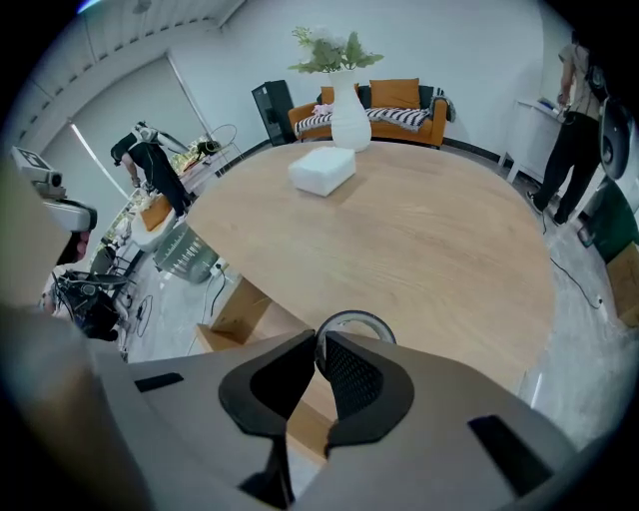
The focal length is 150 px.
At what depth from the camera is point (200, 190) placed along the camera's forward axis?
172.2 centimetres

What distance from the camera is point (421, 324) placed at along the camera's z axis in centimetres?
11.9

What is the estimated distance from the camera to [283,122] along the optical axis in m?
1.783

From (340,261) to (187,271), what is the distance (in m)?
1.040

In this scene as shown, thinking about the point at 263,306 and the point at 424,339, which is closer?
the point at 424,339

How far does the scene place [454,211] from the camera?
0.572 feet

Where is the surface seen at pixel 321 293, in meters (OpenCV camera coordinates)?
(0.003, 0.039, 0.162)

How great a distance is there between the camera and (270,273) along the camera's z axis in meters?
0.194

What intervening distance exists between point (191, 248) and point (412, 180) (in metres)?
1.062

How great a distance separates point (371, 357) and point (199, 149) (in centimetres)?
322.2

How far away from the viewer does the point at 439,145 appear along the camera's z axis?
2.810 ft

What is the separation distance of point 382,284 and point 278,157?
535 millimetres

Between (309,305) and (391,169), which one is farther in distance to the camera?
(391,169)

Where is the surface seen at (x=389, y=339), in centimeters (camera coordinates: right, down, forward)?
(5.6, 6.4, 10.5)

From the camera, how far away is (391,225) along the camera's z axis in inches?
7.42

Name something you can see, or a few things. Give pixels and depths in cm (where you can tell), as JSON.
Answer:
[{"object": "orange sofa", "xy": [400, 101]}, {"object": "drawer", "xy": [240, 304], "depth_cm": 26.8}, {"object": "single grey ring", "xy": [356, 316]}]

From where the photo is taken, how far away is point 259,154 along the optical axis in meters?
0.577

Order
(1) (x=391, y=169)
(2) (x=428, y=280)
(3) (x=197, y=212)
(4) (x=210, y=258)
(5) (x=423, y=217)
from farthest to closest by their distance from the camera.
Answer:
(4) (x=210, y=258) → (3) (x=197, y=212) → (1) (x=391, y=169) → (5) (x=423, y=217) → (2) (x=428, y=280)
